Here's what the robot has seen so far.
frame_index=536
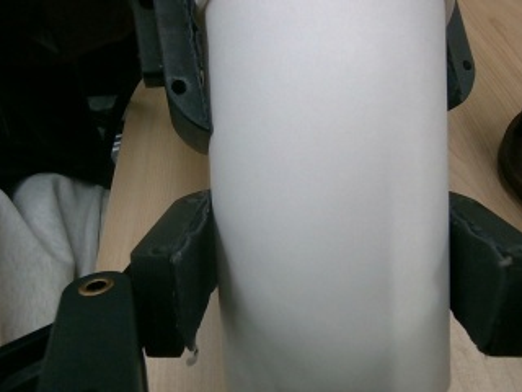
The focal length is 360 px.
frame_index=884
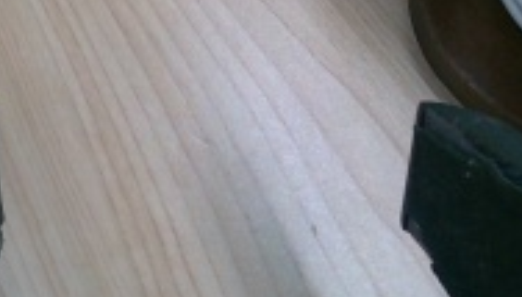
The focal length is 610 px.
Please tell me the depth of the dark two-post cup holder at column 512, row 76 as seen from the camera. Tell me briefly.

That's 17.5cm.

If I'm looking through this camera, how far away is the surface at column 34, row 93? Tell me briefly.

About 18.3cm.

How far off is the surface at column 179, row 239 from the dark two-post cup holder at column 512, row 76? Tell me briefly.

Roughly 10.0cm in a straight line.

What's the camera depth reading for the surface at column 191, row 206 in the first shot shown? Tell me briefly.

8.7cm or so.

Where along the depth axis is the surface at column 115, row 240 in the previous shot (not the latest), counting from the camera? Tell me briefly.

Close to 25.7cm.

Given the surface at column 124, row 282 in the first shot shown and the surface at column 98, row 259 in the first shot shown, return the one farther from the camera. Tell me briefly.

The more distant is the surface at column 98, row 259 in the first shot shown.

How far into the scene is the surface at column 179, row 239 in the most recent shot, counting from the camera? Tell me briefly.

Maybe 16.5cm.

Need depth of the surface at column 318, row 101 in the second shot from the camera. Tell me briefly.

18.3cm, roughly.

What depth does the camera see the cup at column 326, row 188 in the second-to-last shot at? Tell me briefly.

Roughly 6.8cm from the viewpoint.

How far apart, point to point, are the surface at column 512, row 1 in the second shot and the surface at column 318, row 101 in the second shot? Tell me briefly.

Best guess: 5.9cm.

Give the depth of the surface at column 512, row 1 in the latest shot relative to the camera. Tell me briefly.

It's 17.8cm away.

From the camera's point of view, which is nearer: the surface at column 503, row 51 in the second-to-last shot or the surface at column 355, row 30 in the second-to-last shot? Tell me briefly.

The surface at column 355, row 30 in the second-to-last shot.

